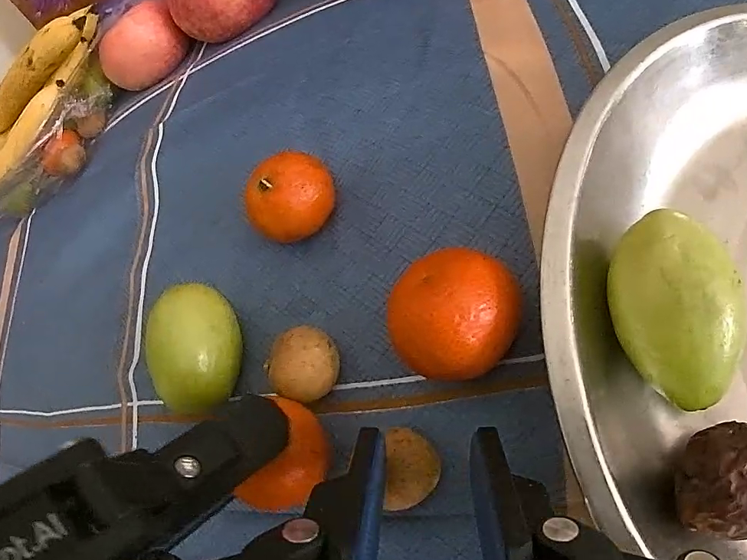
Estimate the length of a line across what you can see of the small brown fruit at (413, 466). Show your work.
Physical size: about 2.5 cm
Endpoints: (413, 428), (413, 508)
Apparent size = 508 - 428 = 80 px
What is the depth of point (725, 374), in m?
0.102
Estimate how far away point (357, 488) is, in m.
0.093
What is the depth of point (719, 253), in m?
0.102
